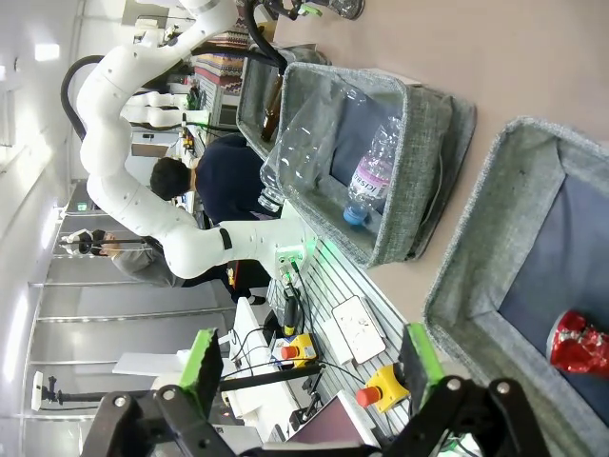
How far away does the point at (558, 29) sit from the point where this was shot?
0.23m

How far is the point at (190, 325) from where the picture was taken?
3.59m

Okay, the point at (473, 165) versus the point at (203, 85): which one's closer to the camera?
The point at (473, 165)

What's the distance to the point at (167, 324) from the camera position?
3.47m

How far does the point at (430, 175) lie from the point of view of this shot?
0.35m

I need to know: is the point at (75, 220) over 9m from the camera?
No

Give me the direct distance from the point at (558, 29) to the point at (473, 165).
0.19m

